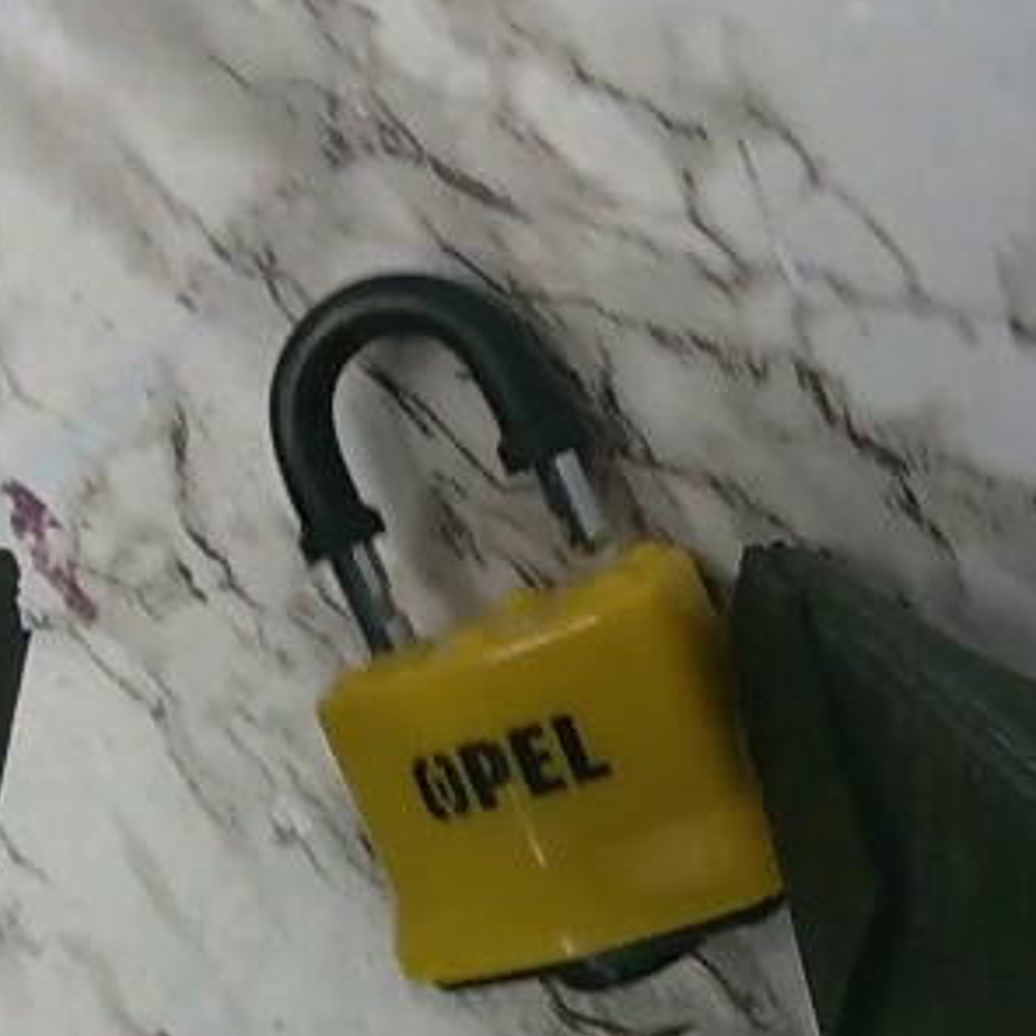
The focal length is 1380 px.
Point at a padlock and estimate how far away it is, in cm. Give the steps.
Pixel: (547, 775)
Edges: (375, 657), (703, 583)
Size in pixels = sqrt((703 - 375)**2 + (657 - 583)**2) = 336 px
True size ~ 3.8 cm
Distance = focal length * true size / size in pixels = 1380 * 3.8 / 336 = 15.6 cm
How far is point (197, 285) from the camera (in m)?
0.184
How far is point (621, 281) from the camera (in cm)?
15.5
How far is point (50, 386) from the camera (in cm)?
20.1
